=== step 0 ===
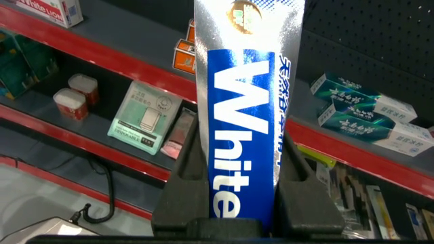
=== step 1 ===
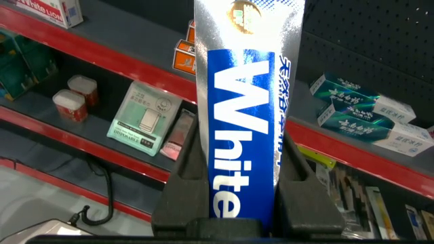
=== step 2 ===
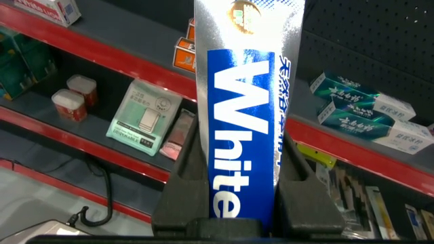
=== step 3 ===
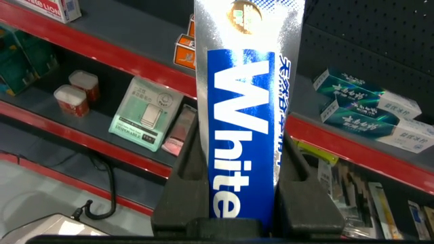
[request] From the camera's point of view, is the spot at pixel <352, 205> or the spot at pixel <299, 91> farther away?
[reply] the spot at pixel <352, 205>
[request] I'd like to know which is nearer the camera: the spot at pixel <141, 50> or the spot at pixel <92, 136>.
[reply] the spot at pixel <141, 50>
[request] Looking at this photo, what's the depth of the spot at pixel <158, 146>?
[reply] 75.1 centimetres
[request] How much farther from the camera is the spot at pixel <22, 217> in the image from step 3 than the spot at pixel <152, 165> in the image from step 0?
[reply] 23.2 centimetres
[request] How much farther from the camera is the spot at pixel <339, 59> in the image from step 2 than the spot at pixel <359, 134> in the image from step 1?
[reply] 20.2 centimetres
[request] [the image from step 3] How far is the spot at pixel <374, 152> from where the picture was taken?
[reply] 41.5 centimetres
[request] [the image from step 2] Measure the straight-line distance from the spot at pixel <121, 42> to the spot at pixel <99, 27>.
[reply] 6.5 centimetres
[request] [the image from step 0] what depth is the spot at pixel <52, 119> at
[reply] 75.1 centimetres
